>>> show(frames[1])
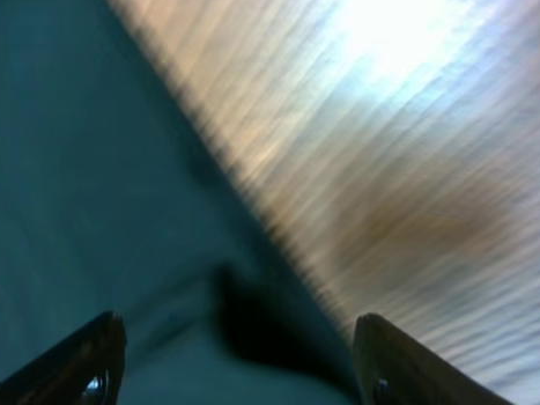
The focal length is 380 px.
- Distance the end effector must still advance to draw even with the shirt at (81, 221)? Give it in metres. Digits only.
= 0.099
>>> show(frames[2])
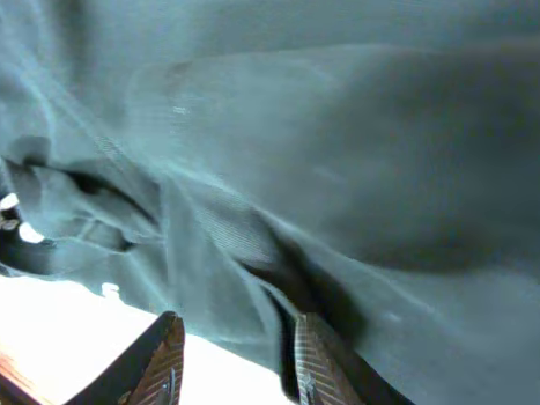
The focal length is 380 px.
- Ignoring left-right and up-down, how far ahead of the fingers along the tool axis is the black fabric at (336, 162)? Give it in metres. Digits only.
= 0.064
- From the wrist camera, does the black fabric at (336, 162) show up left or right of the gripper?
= right
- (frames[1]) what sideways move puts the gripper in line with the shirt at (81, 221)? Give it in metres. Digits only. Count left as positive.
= 0.082
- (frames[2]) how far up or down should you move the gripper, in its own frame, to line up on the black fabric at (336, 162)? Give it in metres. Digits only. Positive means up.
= 0.023
